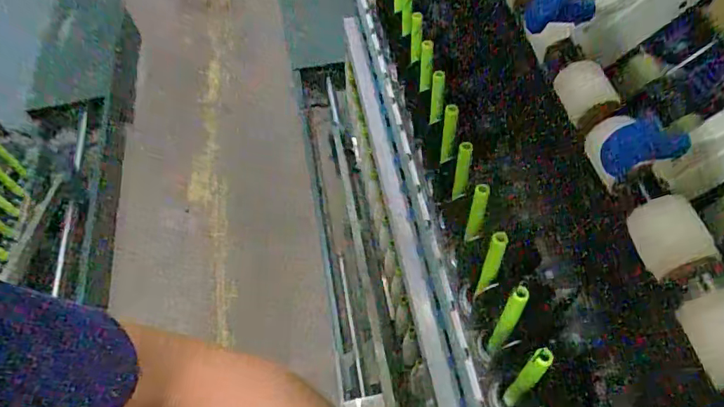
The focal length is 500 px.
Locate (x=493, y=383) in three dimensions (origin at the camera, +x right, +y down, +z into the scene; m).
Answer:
(0.168, 0.230, 0.626)

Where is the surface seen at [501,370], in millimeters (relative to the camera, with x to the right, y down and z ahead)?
(174, 207, 608)

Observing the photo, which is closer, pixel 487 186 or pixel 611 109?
pixel 611 109

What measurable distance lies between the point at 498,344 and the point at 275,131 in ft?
3.228

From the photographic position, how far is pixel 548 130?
1.563ft

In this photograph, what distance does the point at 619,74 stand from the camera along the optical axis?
1.357 ft

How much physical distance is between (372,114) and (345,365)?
0.569m

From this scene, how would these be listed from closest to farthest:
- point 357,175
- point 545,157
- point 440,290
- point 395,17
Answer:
point 545,157 → point 440,290 → point 395,17 → point 357,175

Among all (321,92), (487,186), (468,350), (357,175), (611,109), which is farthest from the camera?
(321,92)

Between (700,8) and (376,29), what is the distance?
723mm

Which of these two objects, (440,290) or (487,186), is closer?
(487,186)

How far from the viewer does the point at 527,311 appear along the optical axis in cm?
52.8

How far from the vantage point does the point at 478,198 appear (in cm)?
61.5

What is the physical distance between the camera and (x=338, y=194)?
54.99 inches

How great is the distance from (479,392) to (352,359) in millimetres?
451

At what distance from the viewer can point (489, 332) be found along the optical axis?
0.643 meters

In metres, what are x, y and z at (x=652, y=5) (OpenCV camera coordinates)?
(0.220, -0.150, 0.359)

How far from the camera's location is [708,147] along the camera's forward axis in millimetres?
283

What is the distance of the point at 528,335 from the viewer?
0.536 m

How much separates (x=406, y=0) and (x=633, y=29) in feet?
1.672

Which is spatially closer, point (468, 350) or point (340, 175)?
point (468, 350)

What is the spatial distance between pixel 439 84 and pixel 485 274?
0.285m

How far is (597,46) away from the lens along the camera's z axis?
389 millimetres
